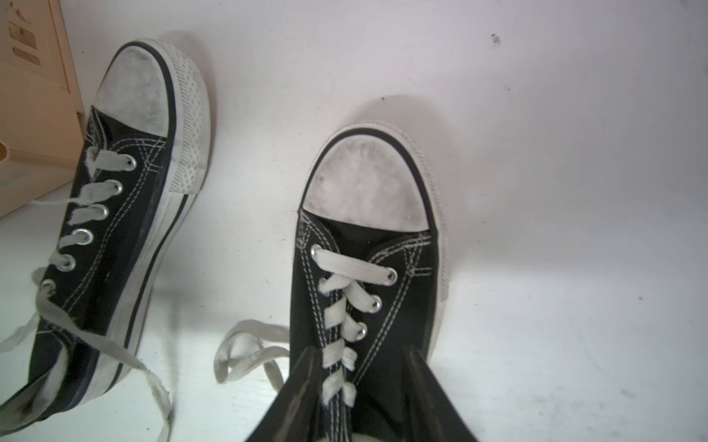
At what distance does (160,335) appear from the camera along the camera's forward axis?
0.638 feet

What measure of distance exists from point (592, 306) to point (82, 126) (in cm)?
38.6

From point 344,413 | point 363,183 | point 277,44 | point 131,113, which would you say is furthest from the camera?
point 277,44

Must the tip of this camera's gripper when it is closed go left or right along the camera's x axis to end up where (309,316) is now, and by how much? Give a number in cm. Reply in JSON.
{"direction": "left", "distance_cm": 2.3}

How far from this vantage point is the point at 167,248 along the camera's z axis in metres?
0.194

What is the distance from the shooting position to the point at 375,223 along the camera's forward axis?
122mm

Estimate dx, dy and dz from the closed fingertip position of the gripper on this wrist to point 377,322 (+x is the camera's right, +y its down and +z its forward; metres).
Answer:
(0.010, -0.005, 0.023)

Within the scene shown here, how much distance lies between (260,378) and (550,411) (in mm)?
183

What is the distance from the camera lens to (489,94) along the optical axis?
5.83 inches

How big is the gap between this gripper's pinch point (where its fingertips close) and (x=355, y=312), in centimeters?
2.7

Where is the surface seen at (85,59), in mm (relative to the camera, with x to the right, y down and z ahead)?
(-231, -128, 212)

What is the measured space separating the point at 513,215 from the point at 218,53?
22.9 centimetres

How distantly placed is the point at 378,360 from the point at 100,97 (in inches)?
8.91

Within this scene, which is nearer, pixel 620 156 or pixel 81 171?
pixel 620 156

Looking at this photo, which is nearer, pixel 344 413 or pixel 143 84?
pixel 344 413

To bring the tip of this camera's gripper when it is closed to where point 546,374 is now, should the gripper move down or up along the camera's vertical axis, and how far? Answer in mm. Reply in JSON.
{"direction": "down", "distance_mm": 32}

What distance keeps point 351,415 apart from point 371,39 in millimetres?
185

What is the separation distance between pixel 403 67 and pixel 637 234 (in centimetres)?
15.8

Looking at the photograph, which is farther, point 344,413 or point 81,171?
point 81,171

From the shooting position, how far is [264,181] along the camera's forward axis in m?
0.175

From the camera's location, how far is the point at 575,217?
0.139m

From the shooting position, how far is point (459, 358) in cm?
15.0

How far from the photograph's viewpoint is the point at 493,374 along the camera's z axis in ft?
0.480

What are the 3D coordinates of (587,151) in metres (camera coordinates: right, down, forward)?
(0.130, -0.036, 0.139)

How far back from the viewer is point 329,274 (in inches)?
4.85

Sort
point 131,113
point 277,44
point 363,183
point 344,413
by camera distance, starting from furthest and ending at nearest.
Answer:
point 277,44
point 131,113
point 363,183
point 344,413

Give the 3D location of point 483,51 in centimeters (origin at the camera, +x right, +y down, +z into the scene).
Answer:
(7.7, -9.4, 14.9)
